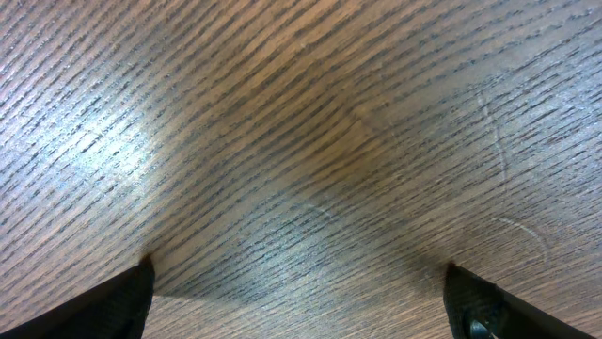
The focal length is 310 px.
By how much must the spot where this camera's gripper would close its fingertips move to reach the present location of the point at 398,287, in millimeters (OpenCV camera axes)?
(32, 3, 3)

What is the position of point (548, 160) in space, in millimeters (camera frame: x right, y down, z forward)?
(66, -2, 80)

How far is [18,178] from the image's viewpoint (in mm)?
83

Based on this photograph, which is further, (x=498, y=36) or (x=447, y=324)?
(x=447, y=324)

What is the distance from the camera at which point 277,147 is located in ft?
0.257

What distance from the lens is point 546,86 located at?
72mm

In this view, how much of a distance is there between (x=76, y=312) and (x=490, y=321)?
94 mm

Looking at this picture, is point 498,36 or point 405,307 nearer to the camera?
point 498,36

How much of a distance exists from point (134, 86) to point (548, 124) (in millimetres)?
103

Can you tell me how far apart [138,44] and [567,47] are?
0.319ft

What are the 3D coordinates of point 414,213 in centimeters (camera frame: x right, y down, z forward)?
(3.3, 1.3, 8.6)

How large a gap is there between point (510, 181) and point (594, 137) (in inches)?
0.85

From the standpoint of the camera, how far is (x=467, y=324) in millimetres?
83

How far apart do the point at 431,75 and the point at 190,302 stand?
9.9cm

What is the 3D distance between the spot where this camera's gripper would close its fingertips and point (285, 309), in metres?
0.015

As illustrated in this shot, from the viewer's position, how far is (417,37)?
68 millimetres

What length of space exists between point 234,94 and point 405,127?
43mm

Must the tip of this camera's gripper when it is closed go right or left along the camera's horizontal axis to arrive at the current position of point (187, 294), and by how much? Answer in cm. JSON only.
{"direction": "left", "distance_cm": 3.6}

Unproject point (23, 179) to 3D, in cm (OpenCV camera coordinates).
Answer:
(-7.5, 0.3, 8.3)

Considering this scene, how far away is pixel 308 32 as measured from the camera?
6.8 cm

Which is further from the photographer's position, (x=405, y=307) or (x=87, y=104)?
(x=405, y=307)

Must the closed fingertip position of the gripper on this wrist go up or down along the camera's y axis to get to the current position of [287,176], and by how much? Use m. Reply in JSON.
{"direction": "up", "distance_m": 0.033}

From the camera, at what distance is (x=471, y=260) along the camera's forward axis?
9.3cm

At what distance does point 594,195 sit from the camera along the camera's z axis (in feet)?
0.275

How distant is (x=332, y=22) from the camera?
67 mm
